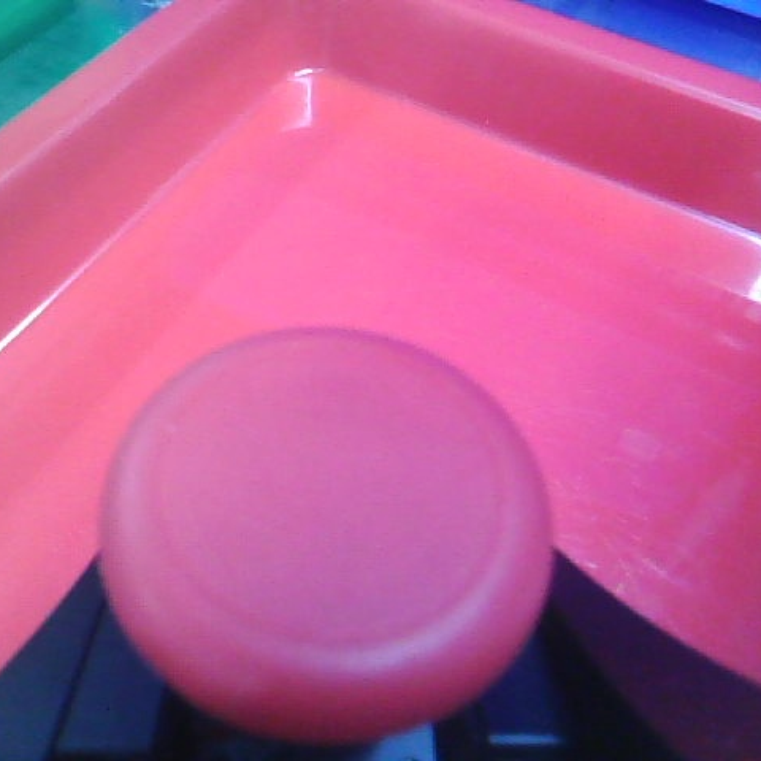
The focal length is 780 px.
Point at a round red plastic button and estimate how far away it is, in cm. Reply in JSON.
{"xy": [325, 523], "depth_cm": 7.0}
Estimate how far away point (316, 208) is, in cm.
21.6
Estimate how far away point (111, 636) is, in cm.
8.0
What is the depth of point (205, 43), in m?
0.213
